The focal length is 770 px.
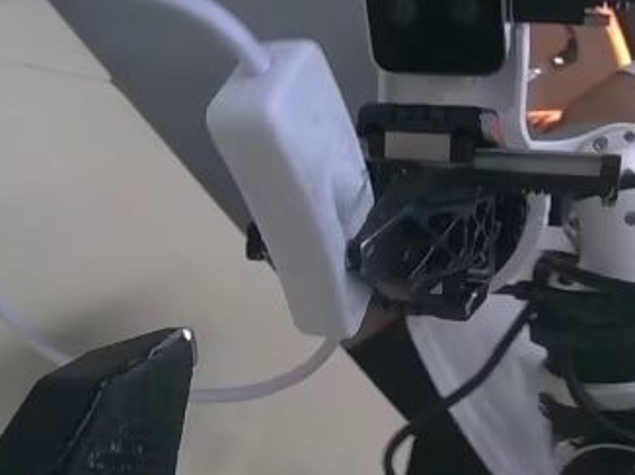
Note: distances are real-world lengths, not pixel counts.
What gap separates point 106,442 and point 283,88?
80 millimetres

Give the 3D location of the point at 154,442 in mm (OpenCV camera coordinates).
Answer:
(-18, 23, 88)

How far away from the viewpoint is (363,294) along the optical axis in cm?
16.9

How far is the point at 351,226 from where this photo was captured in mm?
161

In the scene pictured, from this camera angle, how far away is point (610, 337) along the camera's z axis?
31.3 cm

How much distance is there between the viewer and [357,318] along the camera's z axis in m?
0.169

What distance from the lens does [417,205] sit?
0.599ft

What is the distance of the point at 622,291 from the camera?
30.4 cm

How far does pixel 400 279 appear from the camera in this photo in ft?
0.575

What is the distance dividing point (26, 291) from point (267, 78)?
0.250 meters

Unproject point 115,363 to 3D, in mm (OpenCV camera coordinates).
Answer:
(-21, 13, 81)

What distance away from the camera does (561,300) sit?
31.5cm

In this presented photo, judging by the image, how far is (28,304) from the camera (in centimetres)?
34.7

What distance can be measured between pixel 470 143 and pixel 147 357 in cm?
15.2

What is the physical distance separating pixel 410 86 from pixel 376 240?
0.284 feet

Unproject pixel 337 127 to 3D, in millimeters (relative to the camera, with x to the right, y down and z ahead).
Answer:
(4, -22, 155)

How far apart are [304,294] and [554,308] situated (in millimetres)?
186
